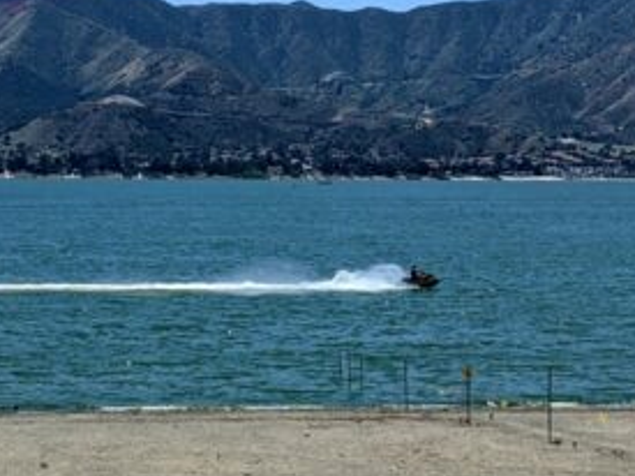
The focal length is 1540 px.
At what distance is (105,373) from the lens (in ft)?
193

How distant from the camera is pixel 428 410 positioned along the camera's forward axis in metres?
45.8

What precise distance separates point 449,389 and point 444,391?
73cm

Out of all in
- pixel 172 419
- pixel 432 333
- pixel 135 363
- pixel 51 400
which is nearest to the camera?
pixel 172 419

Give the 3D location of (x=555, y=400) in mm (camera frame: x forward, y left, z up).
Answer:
(52106, -7953, -5449)

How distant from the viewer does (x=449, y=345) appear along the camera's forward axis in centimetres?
6860

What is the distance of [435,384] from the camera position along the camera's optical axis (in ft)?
183

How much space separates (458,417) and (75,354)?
82.3 feet

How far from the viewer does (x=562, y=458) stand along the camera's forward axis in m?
36.4

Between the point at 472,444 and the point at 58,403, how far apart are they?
18.3 meters

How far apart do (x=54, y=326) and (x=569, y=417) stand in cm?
3722

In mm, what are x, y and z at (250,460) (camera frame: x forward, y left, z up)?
(35874, 1556, -5166)

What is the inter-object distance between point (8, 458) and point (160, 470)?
4022 mm

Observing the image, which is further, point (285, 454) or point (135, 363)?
point (135, 363)

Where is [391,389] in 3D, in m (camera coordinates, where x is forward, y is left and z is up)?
(54.71, -2.60, -5.34)

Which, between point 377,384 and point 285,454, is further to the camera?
point 377,384

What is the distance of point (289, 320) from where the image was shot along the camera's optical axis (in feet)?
260

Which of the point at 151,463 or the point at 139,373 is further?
the point at 139,373

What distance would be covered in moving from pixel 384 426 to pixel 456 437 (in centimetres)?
289

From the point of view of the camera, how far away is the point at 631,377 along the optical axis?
5804cm

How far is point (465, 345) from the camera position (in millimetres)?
68493

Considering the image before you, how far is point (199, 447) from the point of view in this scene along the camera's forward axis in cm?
3793

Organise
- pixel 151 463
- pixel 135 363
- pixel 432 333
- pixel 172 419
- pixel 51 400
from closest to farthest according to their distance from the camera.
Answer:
pixel 151 463 → pixel 172 419 → pixel 51 400 → pixel 135 363 → pixel 432 333
